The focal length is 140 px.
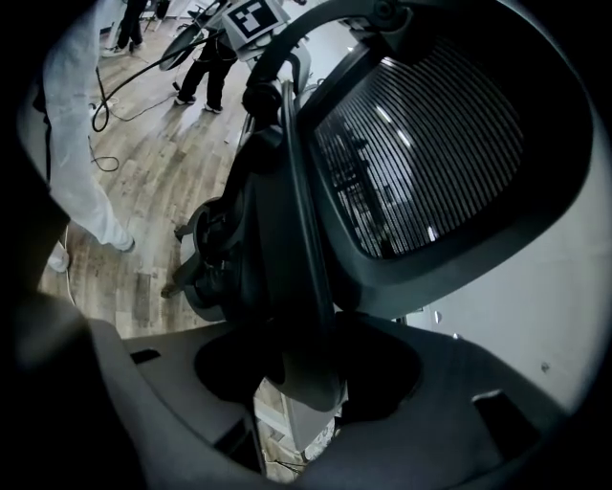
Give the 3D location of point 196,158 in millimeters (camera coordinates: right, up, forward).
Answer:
(-926, 699, 930)

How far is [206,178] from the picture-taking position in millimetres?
990

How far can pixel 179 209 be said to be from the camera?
78.6 cm

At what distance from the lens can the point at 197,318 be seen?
0.716m

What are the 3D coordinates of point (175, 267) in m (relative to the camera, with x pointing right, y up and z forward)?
(-0.822, -0.160, 0.708)

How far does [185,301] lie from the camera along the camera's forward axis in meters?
0.692

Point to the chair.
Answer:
(421, 144)

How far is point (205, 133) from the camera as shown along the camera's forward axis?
1.014m

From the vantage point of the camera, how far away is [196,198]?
2.957ft

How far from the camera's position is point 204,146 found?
0.997 m

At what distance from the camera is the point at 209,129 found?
41.96 inches
